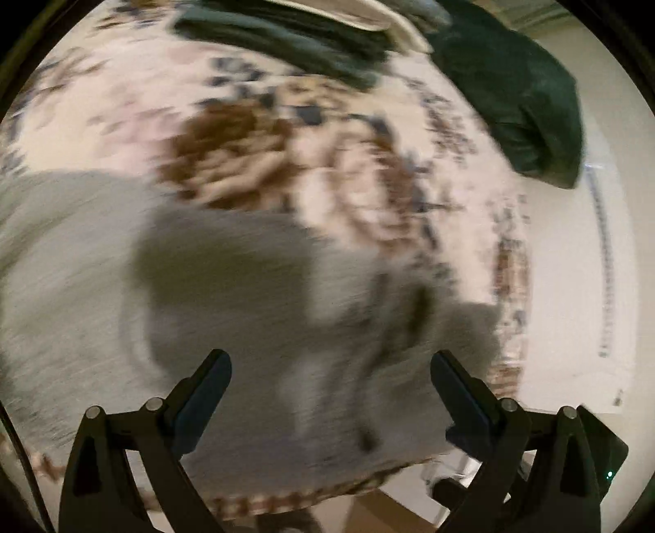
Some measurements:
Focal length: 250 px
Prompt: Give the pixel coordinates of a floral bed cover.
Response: (327, 143)

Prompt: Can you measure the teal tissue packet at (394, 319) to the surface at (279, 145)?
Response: No teal tissue packet in this image

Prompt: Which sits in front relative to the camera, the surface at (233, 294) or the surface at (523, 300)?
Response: The surface at (233, 294)

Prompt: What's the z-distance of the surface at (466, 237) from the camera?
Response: Approximately 41.1 centimeters

